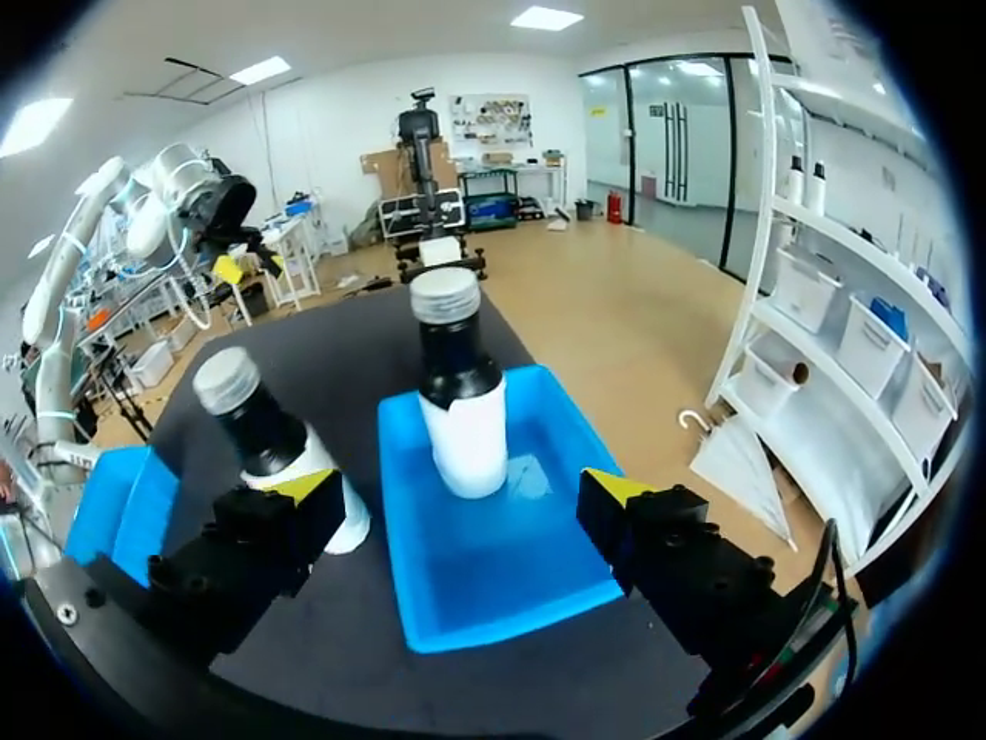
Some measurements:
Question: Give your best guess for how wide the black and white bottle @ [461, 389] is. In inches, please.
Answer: 2.3 inches

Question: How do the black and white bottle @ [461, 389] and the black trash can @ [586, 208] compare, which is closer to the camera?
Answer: The black and white bottle

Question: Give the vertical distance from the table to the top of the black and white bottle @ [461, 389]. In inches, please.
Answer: 7.8 inches

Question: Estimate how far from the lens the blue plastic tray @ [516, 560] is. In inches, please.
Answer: 9.1 inches

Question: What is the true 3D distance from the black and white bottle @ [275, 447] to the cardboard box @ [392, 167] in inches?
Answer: 158.0 inches

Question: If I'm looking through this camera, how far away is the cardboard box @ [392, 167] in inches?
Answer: 129.9 inches

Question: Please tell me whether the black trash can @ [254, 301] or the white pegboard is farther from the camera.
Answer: The white pegboard

